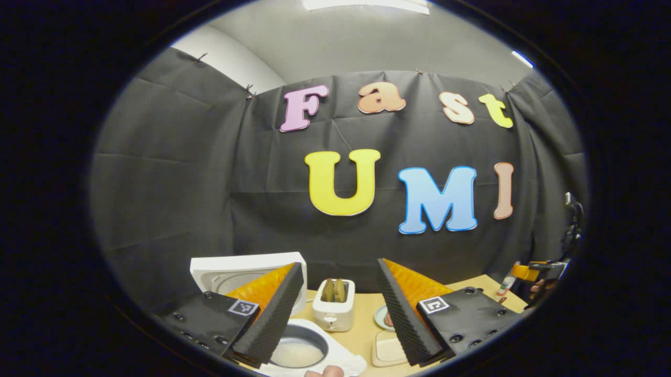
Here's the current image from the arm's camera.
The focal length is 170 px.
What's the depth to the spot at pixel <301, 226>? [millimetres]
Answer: I'd say 752 mm.
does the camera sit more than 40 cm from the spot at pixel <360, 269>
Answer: Yep.
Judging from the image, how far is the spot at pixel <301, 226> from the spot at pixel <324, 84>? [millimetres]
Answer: My estimate is 949 mm.
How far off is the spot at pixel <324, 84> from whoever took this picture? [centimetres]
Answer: I'd estimate 84.4 cm.
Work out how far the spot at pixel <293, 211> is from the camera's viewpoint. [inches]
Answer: Somewhere near 30.2 in.
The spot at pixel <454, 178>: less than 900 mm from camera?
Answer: Yep.
